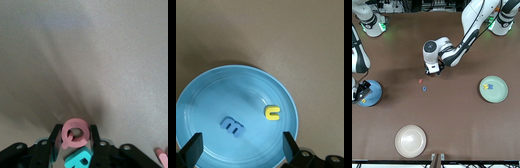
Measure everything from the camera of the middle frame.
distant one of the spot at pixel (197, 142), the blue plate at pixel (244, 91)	The blue plate at pixel (244, 91).
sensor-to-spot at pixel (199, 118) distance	22.2 cm.
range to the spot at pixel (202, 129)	22.6 cm.
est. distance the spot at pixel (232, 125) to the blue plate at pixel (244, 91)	6.2 cm.
